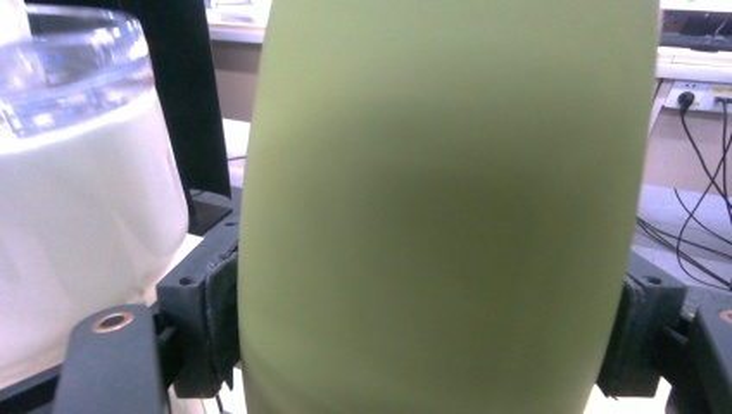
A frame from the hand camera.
Q: Find the real distance, not the image one, between the tumbler located at (82, 214) and the bottle located at (441, 207).
a: 0.117 meters
b: 0.060 meters
c: 0.084 meters
d: 0.165 meters
A: c
Q: If you measured straight from the point at (125, 192) to the point at (145, 195) with a ruler, what would you get? Measure in m.
A: 0.007 meters
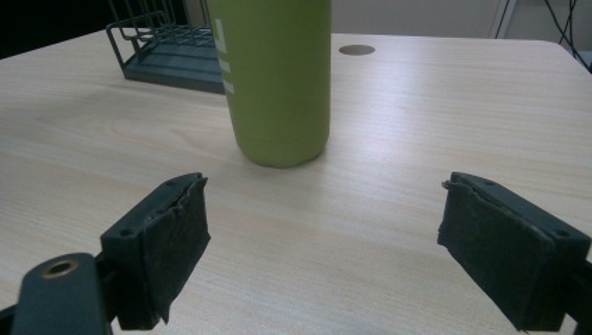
Q: Find the real distance, not the image one, between the point at (339, 275) and the rack located at (168, 53).
a: 0.186 meters
b: 0.596 meters
c: 0.333 meters
A: c
Q: If you measured straight from the point at (581, 145) to the point at (437, 85) with a ruler, what would you get?
a: 0.573 meters
b: 0.276 meters
c: 0.064 meters
d: 0.133 meters
A: d
